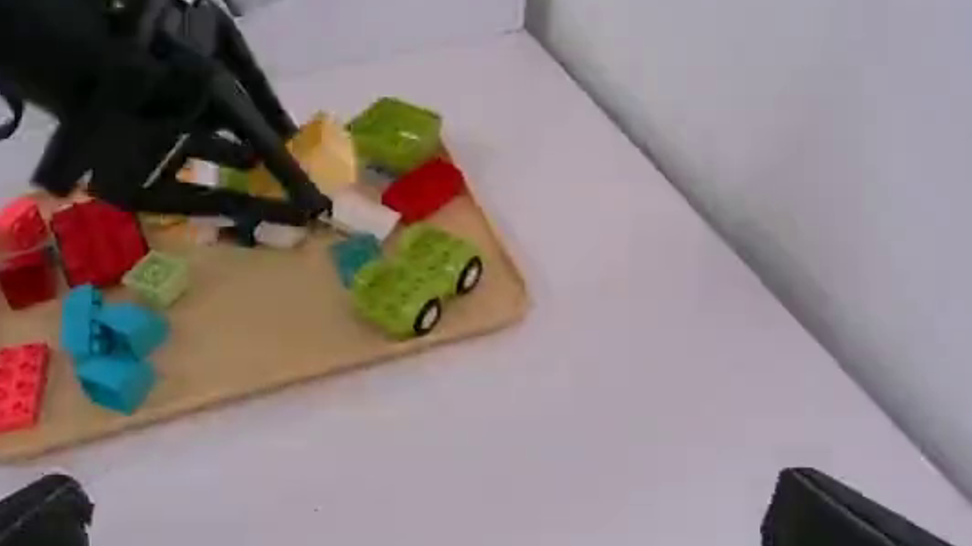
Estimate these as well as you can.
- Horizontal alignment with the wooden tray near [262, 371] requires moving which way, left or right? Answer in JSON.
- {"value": "left"}
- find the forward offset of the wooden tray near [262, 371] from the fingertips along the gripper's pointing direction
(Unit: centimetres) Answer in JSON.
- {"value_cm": 32.2}
